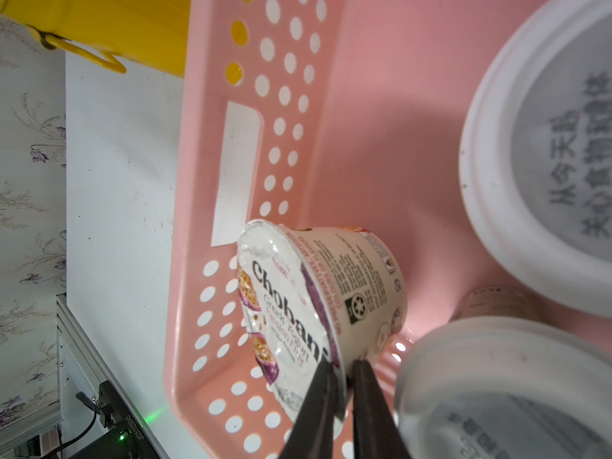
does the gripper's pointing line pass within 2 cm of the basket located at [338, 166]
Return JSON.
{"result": false}
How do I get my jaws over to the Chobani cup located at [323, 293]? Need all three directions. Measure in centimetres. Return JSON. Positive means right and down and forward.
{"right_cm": -0.5, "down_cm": -3.1, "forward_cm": 0.5}
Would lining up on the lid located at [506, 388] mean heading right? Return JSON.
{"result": true}
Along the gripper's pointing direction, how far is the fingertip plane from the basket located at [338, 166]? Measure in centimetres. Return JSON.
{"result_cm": 10.2}
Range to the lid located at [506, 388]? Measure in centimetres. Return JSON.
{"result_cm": 6.7}
